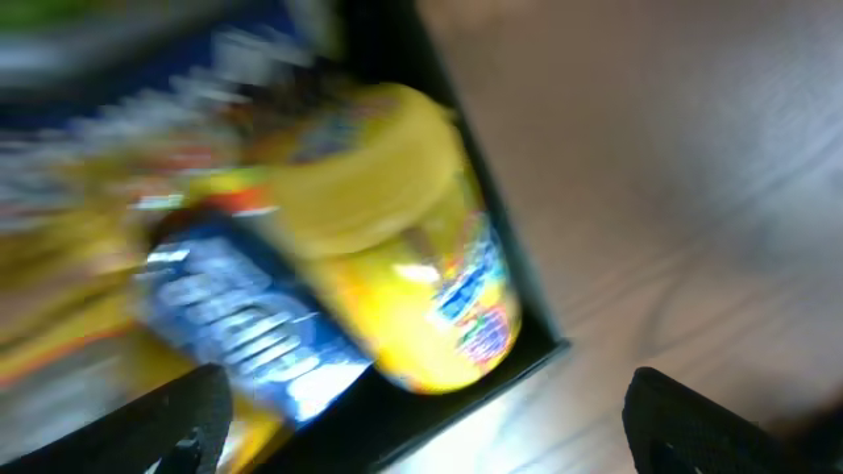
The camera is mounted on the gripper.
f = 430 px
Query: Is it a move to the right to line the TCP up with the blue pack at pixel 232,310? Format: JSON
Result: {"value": false}
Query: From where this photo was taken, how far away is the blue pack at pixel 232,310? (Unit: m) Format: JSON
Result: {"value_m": 0.139}
